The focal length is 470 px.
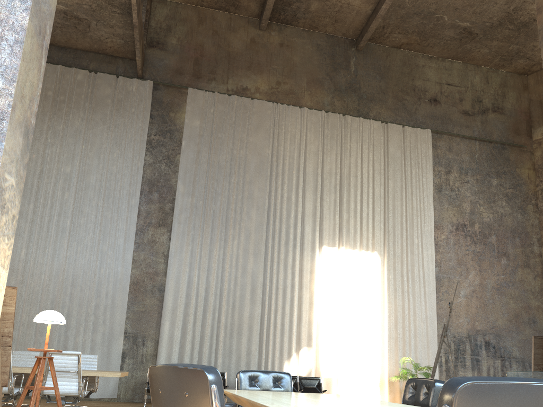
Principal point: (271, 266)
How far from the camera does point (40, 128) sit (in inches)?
477

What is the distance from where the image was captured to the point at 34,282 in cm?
1131

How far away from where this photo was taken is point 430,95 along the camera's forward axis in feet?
50.4

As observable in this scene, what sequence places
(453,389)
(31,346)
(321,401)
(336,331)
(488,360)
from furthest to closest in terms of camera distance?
(488,360) > (336,331) > (31,346) > (321,401) > (453,389)

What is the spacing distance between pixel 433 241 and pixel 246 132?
21.2 feet

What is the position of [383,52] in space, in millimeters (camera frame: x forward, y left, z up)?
(15288, -3679, 7017)

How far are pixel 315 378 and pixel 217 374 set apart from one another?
387 inches

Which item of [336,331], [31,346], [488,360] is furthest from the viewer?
[488,360]

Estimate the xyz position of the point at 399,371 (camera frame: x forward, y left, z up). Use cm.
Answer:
(1291, -353, -292)

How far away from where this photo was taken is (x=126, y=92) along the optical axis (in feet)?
42.2

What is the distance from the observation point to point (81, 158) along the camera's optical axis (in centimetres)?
1222

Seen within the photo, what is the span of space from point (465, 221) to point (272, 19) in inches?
344

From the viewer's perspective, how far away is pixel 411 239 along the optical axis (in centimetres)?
1390

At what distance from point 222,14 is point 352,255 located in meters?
8.37

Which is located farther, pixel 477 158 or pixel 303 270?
pixel 477 158

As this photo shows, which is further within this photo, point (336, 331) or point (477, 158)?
point (477, 158)

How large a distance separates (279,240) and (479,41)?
9.37 meters

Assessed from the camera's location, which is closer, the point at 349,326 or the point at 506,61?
the point at 349,326

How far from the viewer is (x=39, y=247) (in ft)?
37.8

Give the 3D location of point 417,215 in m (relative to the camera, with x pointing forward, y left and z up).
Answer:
(14.08, -4.40, 1.53)

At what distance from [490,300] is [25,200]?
43.9 feet

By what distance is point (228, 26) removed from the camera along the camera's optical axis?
14178 mm

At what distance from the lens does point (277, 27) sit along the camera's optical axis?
1458cm
